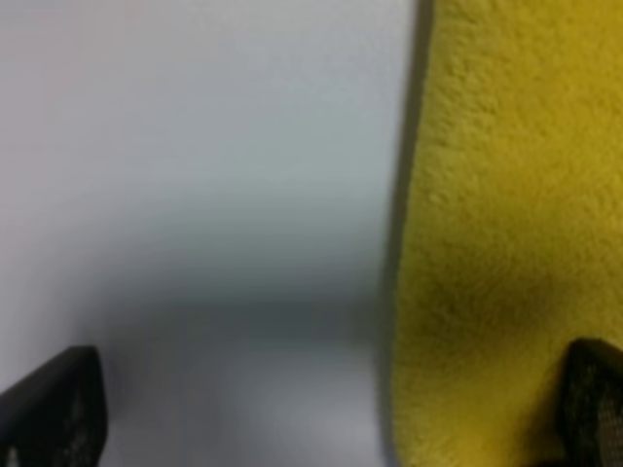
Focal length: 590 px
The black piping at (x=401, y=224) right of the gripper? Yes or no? yes
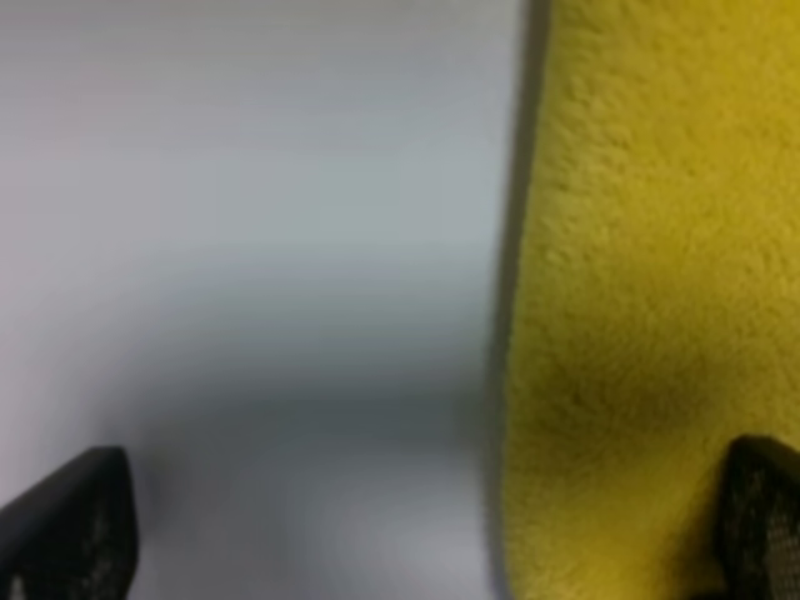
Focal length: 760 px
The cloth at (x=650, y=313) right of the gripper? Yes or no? yes
